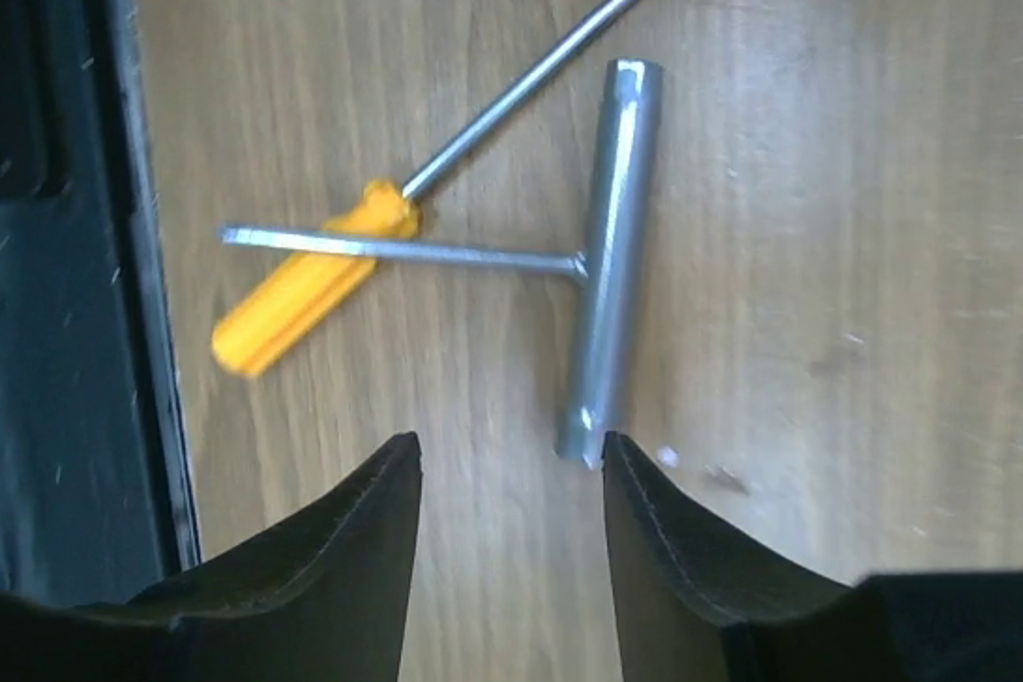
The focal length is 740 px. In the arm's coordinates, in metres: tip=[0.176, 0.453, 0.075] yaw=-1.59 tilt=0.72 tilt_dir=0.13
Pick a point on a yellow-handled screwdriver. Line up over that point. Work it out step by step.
Yellow-handled screwdriver: at (300, 293)
Spot straight below the gripper: (545, 392)
Error right in the image ≈ -0.063 m
Error up in the image ≈ 0.029 m
Image right, in the arm's axes = (cos(yaw), sin(yaw)) = (cos(-1.59), sin(-1.59)) = (-0.019, -1.000)
Image up, in the arm's axes = (-sin(yaw), cos(yaw)) = (1.000, -0.019)
Move = error right * image right + error up * image up = -0.063 * (-0.019, -1.000) + 0.029 * (1.000, -0.019) = (0.030, 0.062) m
New position = tip + move = (0.176, 0.453) + (0.030, 0.062) = (0.206, 0.515) m
Distance to move = sqrt(0.030^2 + 0.062^2) = 0.069 m
Lined up before moving (within 0.02 m)? 0.069 >= 0.02, so no
